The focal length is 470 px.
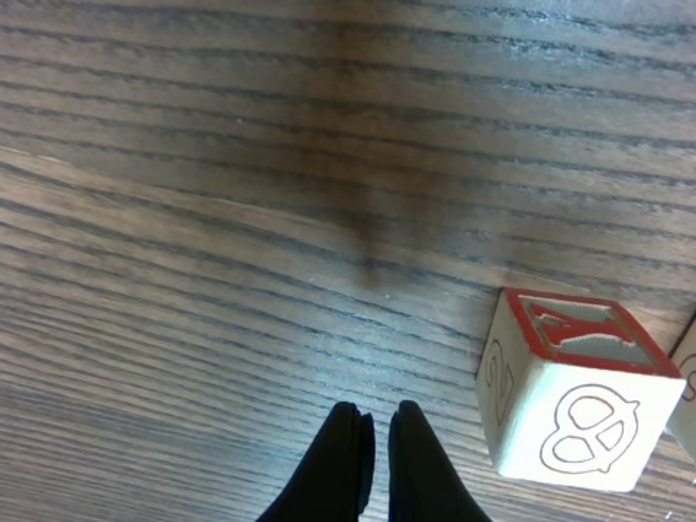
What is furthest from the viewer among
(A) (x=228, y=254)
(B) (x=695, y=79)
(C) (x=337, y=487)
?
(A) (x=228, y=254)

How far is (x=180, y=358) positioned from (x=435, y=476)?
0.088 meters

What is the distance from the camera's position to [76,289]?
0.410 feet

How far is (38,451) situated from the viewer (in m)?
0.152

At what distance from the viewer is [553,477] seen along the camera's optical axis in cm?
9.7

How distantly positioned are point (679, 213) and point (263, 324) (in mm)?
103

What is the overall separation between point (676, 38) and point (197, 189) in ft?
0.343

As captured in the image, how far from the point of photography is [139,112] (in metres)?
0.105

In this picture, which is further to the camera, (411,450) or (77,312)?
(77,312)

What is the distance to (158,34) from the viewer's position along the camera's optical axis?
0.098 metres

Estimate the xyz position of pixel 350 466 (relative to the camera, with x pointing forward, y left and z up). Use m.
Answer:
(0.072, 0.000, -0.031)

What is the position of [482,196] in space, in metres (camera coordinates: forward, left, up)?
(0.105, -0.030, 0.015)

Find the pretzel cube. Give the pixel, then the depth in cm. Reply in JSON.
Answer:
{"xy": [573, 390], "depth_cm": 8.8}

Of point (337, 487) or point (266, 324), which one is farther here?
point (266, 324)

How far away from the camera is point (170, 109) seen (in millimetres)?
104

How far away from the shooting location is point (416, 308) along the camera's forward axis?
0.388 ft

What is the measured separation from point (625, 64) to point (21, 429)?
190mm

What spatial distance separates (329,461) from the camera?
0.232ft
